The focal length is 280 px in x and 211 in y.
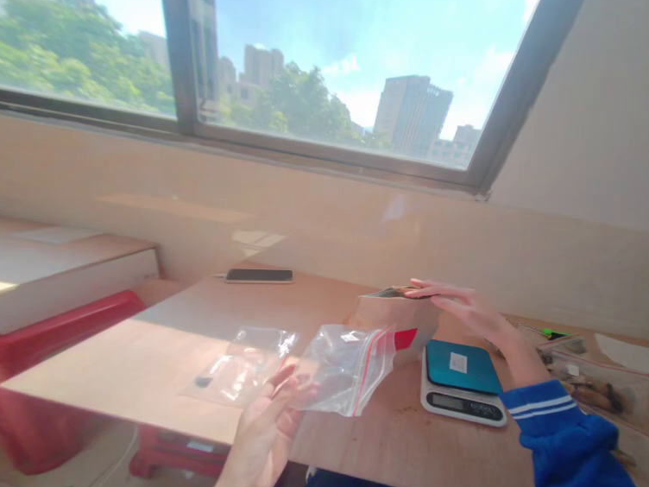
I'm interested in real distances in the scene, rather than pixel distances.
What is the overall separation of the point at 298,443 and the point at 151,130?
910mm

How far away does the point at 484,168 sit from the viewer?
57.1 cm

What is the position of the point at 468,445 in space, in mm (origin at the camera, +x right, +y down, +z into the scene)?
(198, 375, 325)

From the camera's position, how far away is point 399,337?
396 millimetres

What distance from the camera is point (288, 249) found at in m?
0.965

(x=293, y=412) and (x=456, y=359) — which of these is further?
(x=456, y=359)

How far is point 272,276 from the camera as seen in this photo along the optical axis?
2.581 feet

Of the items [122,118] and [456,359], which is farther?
[122,118]

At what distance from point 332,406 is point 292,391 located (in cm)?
4.7

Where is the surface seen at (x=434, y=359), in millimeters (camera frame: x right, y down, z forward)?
(200, 284, 457)

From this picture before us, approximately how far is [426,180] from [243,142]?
0.452 metres

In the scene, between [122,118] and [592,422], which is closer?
[592,422]

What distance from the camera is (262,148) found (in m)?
0.722

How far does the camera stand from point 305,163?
0.693 m

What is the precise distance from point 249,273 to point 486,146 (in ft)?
2.314

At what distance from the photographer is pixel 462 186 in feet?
1.952

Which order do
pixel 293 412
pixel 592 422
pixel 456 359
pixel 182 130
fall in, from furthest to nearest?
pixel 182 130
pixel 456 359
pixel 293 412
pixel 592 422

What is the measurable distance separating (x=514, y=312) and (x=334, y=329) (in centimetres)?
59.7

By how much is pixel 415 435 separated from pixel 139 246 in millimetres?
934

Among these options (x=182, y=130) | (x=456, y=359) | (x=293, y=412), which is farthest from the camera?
(x=182, y=130)

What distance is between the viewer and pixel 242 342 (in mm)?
515

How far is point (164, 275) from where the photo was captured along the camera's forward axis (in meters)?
1.035

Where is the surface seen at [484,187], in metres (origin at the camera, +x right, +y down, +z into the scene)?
(0.364, -0.171, 0.579)
